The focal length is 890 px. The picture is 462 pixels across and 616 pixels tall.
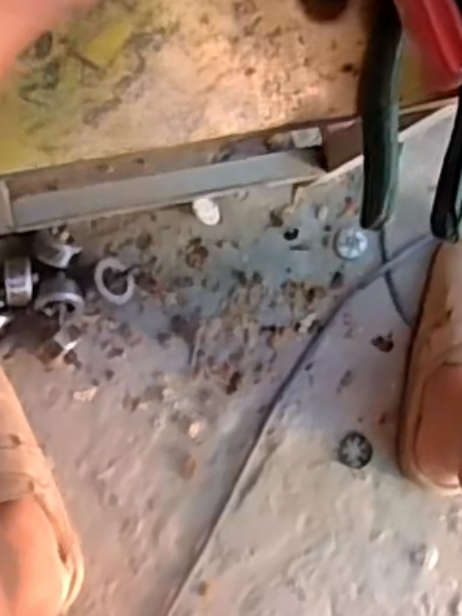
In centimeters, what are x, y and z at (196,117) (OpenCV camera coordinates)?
(-1.5, -8.3, 38.7)

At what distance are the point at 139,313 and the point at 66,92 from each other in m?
0.435

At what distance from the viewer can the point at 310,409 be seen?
827 mm

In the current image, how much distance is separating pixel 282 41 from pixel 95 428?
48.4 cm

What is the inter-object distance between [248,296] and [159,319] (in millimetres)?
85

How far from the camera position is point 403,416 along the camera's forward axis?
830 mm

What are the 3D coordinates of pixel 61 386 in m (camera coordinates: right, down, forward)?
(-0.150, 0.070, 0.795)

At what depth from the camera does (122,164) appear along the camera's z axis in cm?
81.2

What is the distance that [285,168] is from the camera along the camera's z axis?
738mm

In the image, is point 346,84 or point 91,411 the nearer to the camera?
point 346,84

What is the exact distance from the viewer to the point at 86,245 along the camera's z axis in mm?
798

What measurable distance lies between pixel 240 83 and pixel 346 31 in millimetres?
53

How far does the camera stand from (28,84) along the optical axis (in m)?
0.376

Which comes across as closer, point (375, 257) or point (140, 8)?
point (140, 8)

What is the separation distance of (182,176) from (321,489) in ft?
1.027

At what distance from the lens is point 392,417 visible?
843mm

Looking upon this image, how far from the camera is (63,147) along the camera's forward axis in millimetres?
380

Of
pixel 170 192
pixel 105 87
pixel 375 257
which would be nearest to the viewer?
pixel 105 87

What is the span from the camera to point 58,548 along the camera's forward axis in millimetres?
736

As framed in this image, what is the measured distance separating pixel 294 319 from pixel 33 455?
263 mm

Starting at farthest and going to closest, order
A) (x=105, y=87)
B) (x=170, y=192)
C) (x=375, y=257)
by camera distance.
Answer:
1. (x=375, y=257)
2. (x=170, y=192)
3. (x=105, y=87)

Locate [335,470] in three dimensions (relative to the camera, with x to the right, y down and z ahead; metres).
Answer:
(0.097, 0.150, 0.825)
